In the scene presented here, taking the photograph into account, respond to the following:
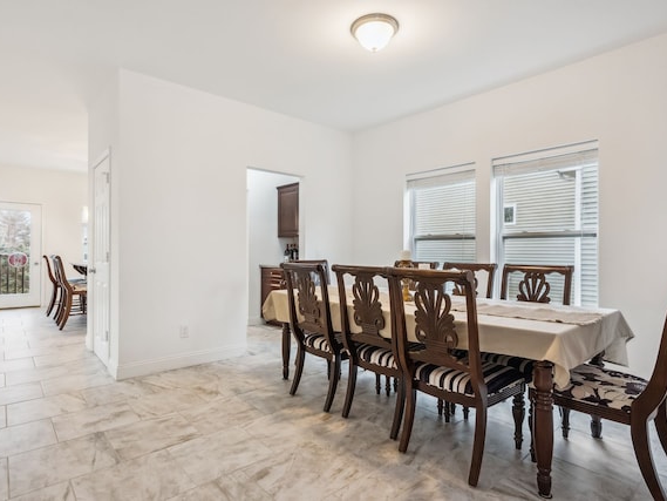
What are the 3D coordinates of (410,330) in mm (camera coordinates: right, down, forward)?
(418, 433, 2146)

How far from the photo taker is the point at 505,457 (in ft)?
6.91

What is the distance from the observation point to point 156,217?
11.2 feet

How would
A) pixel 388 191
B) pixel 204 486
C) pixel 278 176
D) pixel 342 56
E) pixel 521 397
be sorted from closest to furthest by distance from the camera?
pixel 204 486
pixel 521 397
pixel 342 56
pixel 388 191
pixel 278 176

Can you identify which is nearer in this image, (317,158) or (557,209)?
(557,209)

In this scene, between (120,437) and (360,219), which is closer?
(120,437)

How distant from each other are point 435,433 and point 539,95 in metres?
2.94

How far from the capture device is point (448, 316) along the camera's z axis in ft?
6.26

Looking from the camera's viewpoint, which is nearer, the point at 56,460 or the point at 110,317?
the point at 56,460

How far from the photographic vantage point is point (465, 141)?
13.2 feet

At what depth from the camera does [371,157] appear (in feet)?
16.3

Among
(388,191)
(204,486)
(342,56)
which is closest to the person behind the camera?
(204,486)

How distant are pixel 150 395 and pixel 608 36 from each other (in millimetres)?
4232

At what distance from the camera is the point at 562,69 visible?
11.0 feet

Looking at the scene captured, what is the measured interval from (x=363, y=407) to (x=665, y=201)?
8.47ft

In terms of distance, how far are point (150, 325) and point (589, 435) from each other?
3.30 meters

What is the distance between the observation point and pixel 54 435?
2251 millimetres

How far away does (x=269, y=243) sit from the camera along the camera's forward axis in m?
5.83

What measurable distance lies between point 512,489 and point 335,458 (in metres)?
0.84

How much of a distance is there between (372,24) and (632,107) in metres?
2.07

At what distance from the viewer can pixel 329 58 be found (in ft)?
10.2

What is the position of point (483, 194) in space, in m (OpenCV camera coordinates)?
(1.47, -0.56, 3.92)

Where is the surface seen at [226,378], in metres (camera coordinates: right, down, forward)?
(-0.91, 1.08, 3.30)
